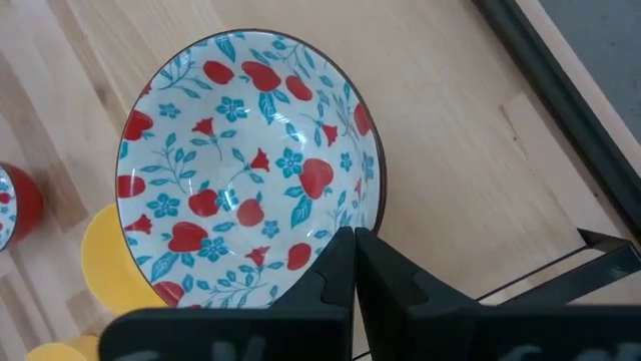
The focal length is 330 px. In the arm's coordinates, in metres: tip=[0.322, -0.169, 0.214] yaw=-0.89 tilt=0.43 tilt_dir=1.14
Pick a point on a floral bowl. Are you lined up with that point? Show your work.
Floral bowl: at (250, 166)
Going straight down, the gripper lands at: (376, 206)
Offset right in the picture: about -0.056 m
Offset up in the picture: about 0.028 m
Picture right, in the arm's axes = (cos(yaw), sin(yaw)) = (cos(-0.89), sin(-0.89)) = (0.629, -0.777)
Picture up, in the arm's axes = (-sin(yaw), cos(yaw)) = (0.777, 0.629)
Move = offset right * picture right + offset up * picture up = -0.056 * (0.629, -0.777) + 0.028 * (0.777, 0.629) = (-0.013, 0.061) m
New position = tip + move = (0.322, -0.169) + (-0.013, 0.061) = (0.309, -0.108) m
Distance to move = sqrt((-0.013)^2 + 0.061^2) = 0.062 m
Lined up (within 0.02 m)? 0.062 >= 0.02, so no
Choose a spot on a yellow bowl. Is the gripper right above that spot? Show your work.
Yellow bowl: at (121, 289)
Going straight down, the gripper lands at: (376, 206)
Offset right in the picture: about -0.281 m
Offset up in the picture: about -0.096 m
Picture right, in the arm's axes = (cos(yaw), sin(yaw)) = (cos(-0.89), sin(-0.89)) = (0.629, -0.777)
Picture up, in the arm's axes = (-sin(yaw), cos(yaw)) = (0.777, 0.629)
Move = offset right * picture right + offset up * picture up = -0.281 * (0.629, -0.777) + (-0.096) * (0.777, 0.629) = (-0.251, 0.158) m
New position = tip + move = (0.322, -0.169) + (-0.251, 0.158) = (0.071, -0.011) m
Distance to move = sqrt((-0.251)^2 + 0.158^2) = 0.297 m
Lined up (within 0.02 m)? 0.297 >= 0.02, so no
